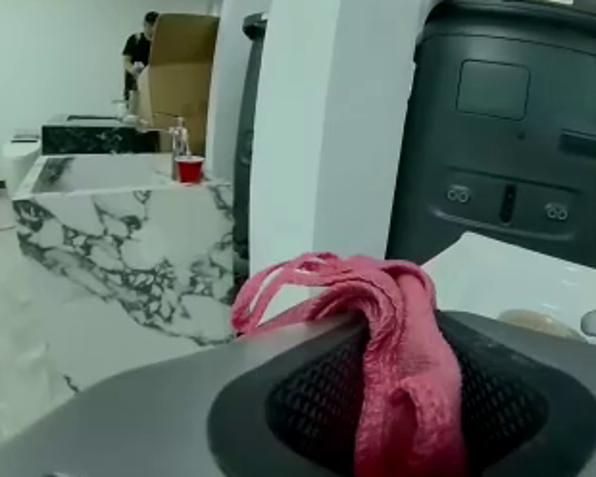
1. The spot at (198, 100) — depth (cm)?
145.9 centimeters
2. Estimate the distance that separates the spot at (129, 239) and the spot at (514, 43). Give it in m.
0.944 meters
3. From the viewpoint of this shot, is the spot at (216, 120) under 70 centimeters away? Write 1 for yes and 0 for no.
0
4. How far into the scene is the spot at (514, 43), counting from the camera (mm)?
410 millimeters
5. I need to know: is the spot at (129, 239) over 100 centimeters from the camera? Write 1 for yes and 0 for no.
0
